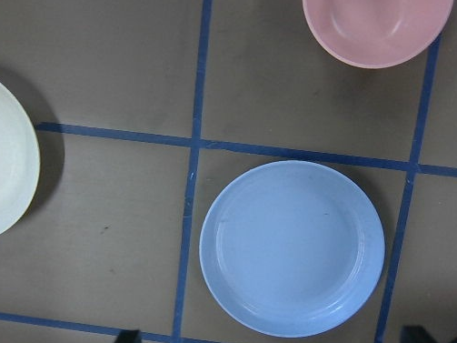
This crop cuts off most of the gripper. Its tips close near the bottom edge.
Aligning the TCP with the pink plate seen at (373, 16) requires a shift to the right.
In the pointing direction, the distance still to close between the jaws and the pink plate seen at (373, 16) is 29 cm.
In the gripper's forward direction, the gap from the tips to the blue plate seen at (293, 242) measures 32 cm.
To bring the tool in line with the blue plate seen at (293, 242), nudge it right.
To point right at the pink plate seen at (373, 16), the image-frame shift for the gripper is up.
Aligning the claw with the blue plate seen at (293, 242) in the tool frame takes 5 cm to the right and 4 cm down.
